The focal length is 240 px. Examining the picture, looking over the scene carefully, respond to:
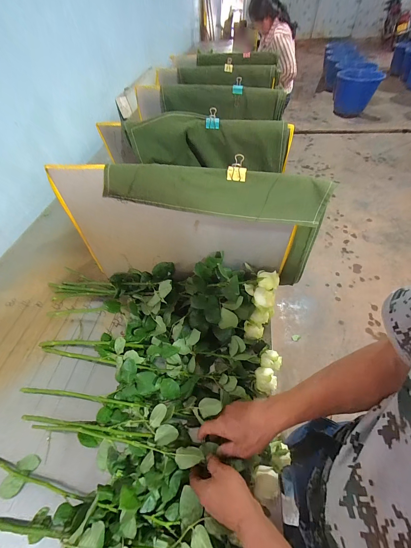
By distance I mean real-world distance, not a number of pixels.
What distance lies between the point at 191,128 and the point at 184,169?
0.719ft

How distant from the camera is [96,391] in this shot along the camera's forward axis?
0.562 metres

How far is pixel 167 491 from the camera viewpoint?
0.436 m

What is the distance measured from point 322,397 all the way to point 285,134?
566 mm

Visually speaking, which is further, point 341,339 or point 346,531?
point 341,339

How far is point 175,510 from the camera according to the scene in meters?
0.422

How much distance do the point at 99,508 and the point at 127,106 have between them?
6.768ft

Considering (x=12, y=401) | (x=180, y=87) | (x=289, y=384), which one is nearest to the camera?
(x=12, y=401)

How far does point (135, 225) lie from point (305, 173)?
2.500 m

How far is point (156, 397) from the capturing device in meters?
0.554

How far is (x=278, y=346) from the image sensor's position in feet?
4.408

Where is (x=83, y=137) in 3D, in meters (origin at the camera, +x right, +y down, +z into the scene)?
(-0.785, -0.883, 1.535)

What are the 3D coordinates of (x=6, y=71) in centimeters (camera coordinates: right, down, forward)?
(-106.6, -108.6, 127.8)

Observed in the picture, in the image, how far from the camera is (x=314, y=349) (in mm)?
1323

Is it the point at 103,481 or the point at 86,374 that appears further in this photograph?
the point at 86,374

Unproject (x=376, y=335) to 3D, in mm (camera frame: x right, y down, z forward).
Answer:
(965, 346, 1346)

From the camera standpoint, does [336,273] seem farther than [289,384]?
Yes

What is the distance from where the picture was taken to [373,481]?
248 mm

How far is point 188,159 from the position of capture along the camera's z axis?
642mm

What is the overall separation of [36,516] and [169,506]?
0.245 metres

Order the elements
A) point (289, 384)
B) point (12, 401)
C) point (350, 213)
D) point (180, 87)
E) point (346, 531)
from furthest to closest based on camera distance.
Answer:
point (350, 213)
point (289, 384)
point (180, 87)
point (12, 401)
point (346, 531)

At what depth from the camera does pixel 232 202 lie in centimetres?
44.6

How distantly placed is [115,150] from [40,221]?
55.5 cm
